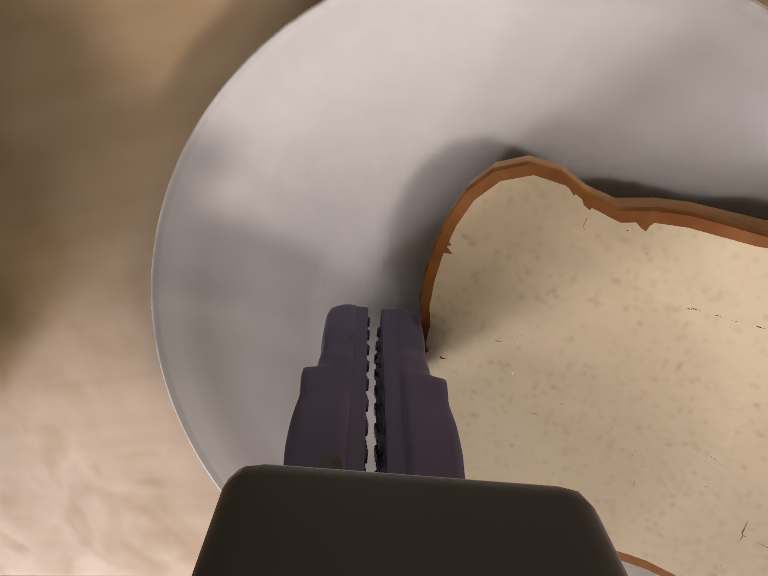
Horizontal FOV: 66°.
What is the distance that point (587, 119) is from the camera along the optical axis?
140 millimetres

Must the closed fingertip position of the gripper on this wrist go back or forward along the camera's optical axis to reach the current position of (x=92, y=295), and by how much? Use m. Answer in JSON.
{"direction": "forward", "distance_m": 0.038}

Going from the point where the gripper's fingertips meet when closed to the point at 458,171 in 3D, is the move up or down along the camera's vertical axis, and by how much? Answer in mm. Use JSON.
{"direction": "up", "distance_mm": 44}

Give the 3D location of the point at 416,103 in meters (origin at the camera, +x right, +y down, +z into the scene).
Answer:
(0.008, -0.047, 0.148)

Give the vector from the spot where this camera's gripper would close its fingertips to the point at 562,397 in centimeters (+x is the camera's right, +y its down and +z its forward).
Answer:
(5.0, 1.6, -1.4)

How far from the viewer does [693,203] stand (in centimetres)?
14.0

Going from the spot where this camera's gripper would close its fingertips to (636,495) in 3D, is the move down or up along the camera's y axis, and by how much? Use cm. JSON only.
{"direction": "down", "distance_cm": 4.3}

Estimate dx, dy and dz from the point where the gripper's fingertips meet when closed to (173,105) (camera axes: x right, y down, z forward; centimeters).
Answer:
(-5.9, -6.8, 0.7)

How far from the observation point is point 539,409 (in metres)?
0.157

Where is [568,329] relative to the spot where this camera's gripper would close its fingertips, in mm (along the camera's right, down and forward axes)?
(50, -3, -21)

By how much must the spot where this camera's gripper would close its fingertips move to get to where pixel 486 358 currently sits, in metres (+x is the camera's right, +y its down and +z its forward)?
(0.031, 0.006, -0.013)

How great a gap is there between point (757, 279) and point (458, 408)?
0.079 meters

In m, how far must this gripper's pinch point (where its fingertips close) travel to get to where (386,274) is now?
0.017

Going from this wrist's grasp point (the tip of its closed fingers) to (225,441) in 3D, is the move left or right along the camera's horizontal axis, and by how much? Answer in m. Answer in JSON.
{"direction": "left", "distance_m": 0.048}

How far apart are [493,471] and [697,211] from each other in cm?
8.7

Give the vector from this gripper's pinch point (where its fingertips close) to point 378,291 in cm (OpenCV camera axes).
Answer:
(0.2, -1.2, 0.3)

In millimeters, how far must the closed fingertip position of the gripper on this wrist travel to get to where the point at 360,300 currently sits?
11

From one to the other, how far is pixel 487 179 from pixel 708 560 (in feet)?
0.375

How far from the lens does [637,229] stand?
0.135 meters

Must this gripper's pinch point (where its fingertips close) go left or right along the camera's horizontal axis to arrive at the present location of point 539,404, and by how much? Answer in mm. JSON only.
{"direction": "right", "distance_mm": 45}
